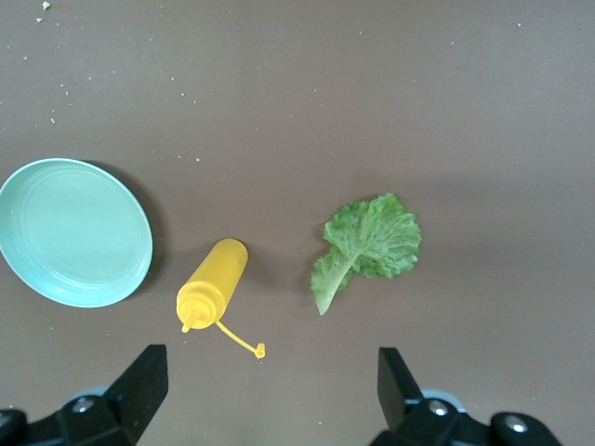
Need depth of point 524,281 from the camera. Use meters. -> 0.479
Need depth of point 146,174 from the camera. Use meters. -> 0.448
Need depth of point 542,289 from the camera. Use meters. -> 0.483
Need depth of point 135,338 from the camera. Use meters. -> 0.520
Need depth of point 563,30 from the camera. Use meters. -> 0.392
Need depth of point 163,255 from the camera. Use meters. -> 0.480
